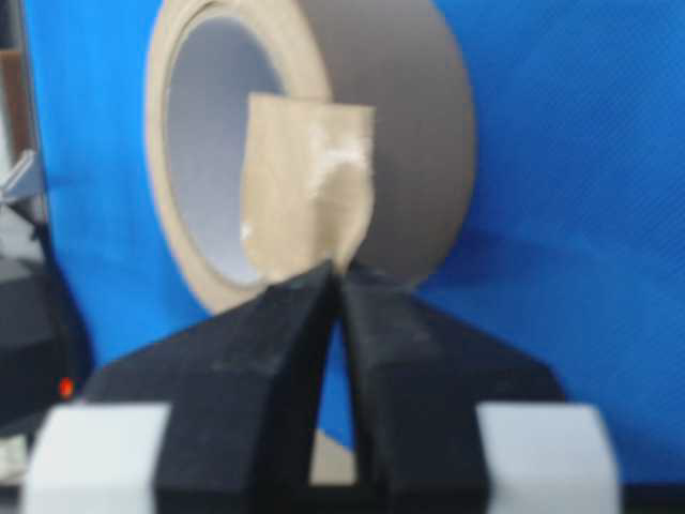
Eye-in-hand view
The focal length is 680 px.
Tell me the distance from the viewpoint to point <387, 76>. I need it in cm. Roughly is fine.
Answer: Roughly 15 cm from the viewpoint.
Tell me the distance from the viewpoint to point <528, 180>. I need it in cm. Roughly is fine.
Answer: The depth is 16 cm.
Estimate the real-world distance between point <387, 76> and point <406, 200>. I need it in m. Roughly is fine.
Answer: Roughly 0.03 m.
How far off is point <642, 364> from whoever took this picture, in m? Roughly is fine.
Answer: Its depth is about 0.15 m.
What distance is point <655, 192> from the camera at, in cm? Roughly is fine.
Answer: Close to 14 cm.
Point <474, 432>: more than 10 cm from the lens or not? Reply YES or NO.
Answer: NO
